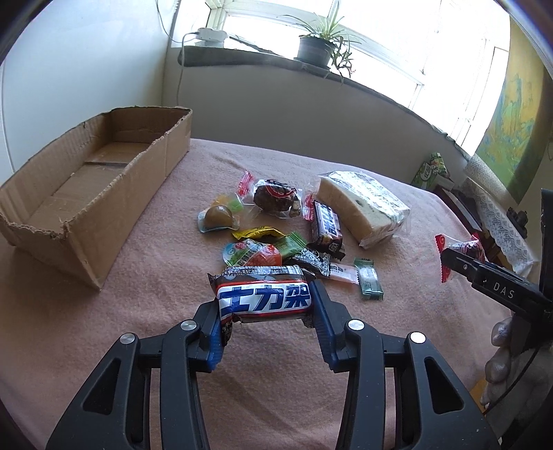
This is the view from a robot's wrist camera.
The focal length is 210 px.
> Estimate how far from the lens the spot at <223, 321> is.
3.4 in
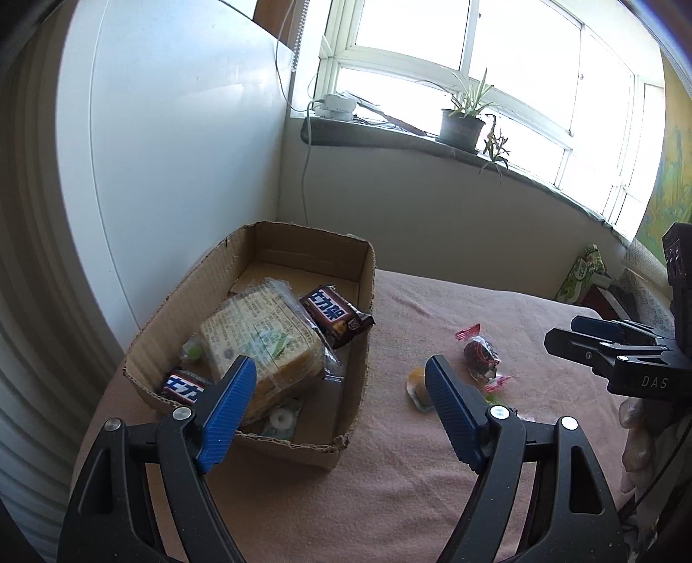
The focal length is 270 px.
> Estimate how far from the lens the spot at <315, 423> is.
7.6 in
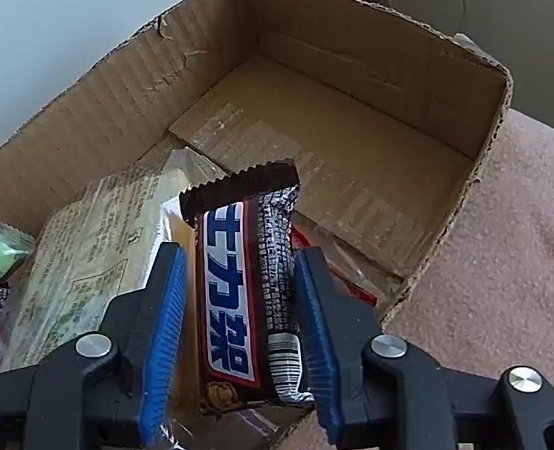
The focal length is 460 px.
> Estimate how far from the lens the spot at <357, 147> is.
9.2 in
